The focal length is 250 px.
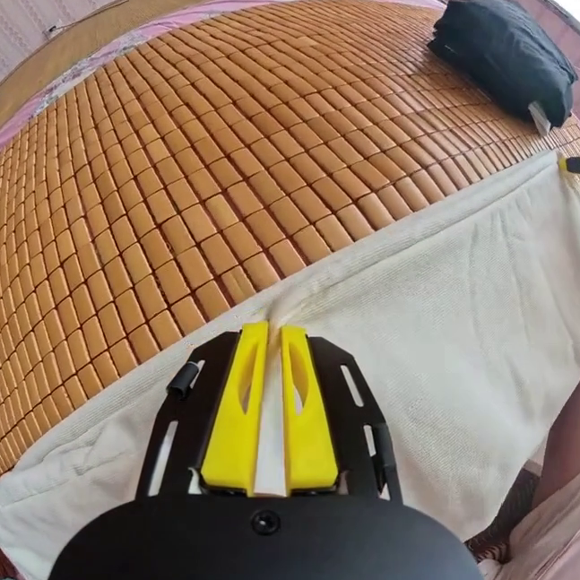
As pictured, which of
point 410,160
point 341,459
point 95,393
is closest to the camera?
point 341,459

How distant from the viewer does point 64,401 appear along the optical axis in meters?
0.163

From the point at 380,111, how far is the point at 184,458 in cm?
35.8

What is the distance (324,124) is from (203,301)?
0.744 feet

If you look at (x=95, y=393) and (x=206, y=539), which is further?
(x=95, y=393)

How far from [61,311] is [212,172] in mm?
208

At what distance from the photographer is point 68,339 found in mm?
183

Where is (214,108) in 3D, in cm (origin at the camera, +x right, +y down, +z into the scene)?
(-8.4, -21.7, 25.2)

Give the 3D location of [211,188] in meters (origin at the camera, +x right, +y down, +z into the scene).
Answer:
(-0.073, -0.098, 0.225)

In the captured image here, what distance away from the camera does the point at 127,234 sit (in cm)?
21.1

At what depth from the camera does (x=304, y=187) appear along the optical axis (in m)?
0.228

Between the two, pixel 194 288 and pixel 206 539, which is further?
pixel 194 288

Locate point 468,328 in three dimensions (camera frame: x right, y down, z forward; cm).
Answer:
(16.0, 2.9, 19.3)

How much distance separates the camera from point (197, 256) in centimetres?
20.7

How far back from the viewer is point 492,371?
178 millimetres

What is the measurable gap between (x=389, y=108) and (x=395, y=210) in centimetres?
15.7

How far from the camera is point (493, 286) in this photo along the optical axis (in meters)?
0.196

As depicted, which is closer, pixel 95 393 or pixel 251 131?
pixel 95 393

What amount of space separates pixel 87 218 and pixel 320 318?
262 mm

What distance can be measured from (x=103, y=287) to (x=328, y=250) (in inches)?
8.15

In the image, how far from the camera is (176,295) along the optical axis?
0.647 feet

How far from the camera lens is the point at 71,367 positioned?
17.5 cm

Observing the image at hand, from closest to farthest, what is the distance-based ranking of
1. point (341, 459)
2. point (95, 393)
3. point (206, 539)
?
point (206, 539), point (341, 459), point (95, 393)
